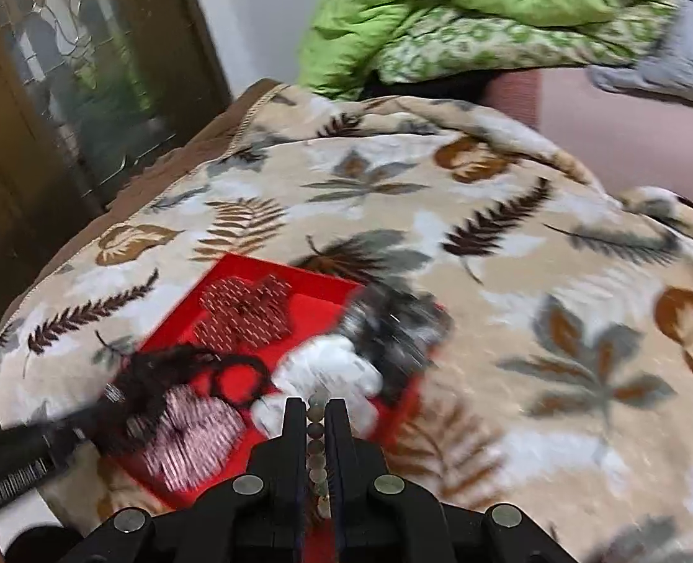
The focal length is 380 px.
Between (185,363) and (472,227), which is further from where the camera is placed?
(472,227)

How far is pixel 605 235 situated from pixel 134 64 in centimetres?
113.4

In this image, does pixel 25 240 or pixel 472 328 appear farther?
pixel 25 240

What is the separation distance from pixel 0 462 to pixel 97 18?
109.6 cm

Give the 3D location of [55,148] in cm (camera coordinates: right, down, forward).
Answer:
(-72.3, -36.0, 71.7)

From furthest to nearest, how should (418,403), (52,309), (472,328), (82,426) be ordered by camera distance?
(52,309), (472,328), (418,403), (82,426)

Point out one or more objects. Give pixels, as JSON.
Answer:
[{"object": "beaded bracelet", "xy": [316, 452]}]

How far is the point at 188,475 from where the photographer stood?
221 millimetres

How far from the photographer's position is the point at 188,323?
354 millimetres

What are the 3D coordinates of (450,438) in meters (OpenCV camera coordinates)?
(0.076, 0.110, 0.250)

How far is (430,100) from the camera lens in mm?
561

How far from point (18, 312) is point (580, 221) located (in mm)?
811

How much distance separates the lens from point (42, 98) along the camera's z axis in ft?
2.091

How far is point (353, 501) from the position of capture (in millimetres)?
75

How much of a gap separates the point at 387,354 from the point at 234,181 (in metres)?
0.455

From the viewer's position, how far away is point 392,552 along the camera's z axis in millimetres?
64

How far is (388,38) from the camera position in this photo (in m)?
0.580

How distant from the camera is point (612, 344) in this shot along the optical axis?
0.278 m
